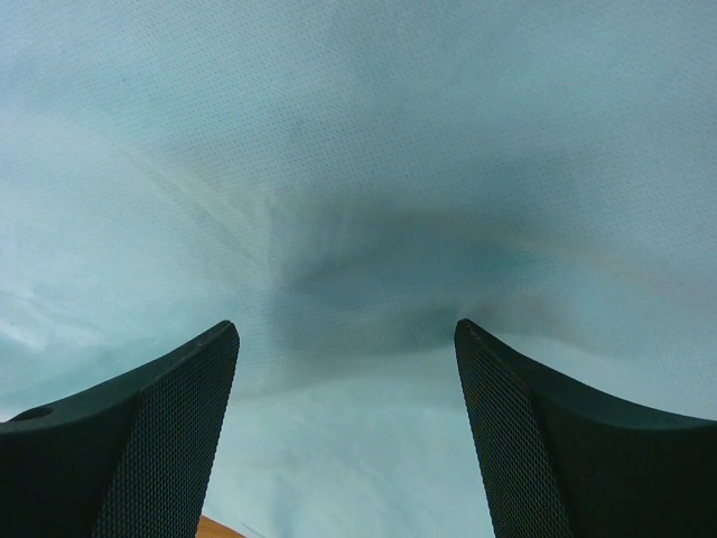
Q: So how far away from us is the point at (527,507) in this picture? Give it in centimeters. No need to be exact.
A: 9 cm
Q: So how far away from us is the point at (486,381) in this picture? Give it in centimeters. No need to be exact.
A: 11 cm
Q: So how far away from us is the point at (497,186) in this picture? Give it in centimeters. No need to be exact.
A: 13 cm
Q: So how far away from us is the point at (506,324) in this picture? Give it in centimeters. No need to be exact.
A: 15 cm
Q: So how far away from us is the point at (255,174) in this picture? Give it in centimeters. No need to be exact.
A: 15 cm
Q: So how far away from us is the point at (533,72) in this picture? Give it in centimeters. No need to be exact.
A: 11 cm
